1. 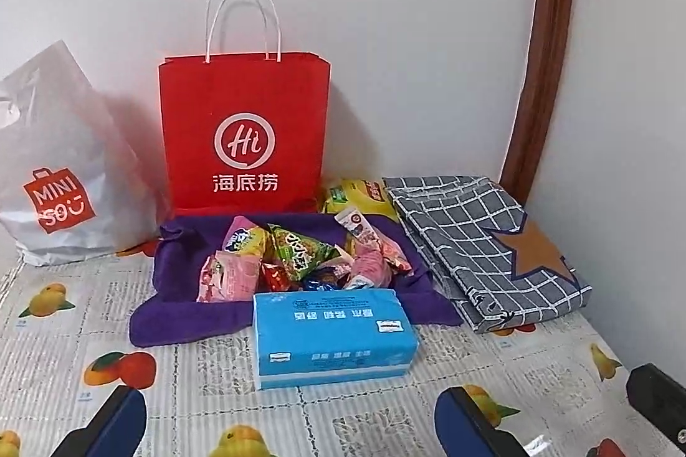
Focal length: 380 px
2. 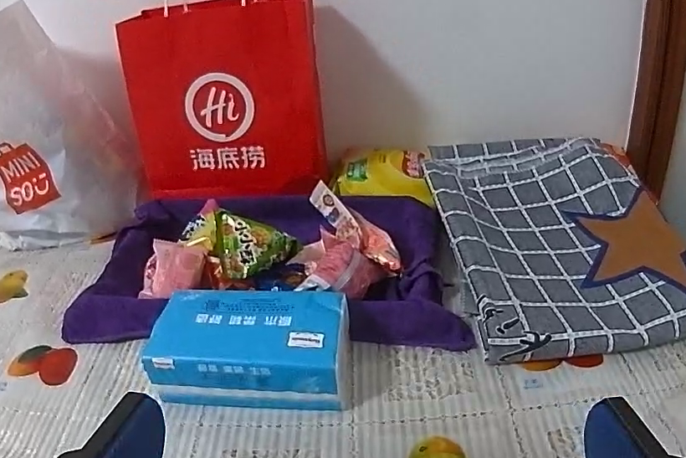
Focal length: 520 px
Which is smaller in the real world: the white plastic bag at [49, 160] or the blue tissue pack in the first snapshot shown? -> the blue tissue pack
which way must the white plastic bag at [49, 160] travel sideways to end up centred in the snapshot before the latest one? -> right
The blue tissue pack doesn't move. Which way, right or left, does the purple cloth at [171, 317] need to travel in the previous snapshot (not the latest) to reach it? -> right
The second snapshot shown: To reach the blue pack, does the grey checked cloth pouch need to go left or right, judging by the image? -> left
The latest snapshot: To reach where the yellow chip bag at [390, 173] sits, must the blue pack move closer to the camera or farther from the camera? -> farther
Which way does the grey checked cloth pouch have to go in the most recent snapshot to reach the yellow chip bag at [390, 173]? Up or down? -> up
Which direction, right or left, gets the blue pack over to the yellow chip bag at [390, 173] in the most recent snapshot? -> right
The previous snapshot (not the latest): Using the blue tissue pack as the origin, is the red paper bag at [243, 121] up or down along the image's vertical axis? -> up
